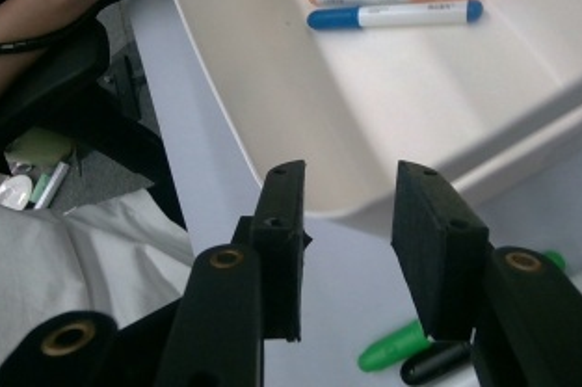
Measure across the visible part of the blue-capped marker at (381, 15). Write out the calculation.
Physical size ~ 13.2 cm
Opposite edges: (307, 19), (482, 11)
Apparent size = sqrt((482 - 307)**2 + (19 - 11)**2) = 175 px
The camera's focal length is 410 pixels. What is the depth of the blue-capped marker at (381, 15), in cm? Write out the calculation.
Distance from the camera = focal length * physical size / apparent size = 410 * 13.2 / 175 = 30.9 cm
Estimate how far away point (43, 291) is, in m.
0.39
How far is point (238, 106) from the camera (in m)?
0.19
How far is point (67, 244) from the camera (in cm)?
41.9
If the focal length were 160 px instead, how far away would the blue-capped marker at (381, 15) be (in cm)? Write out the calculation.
Distance from the camera = focal length * physical size / apparent size = 160 * 13.2 / 175 = 12.1 cm
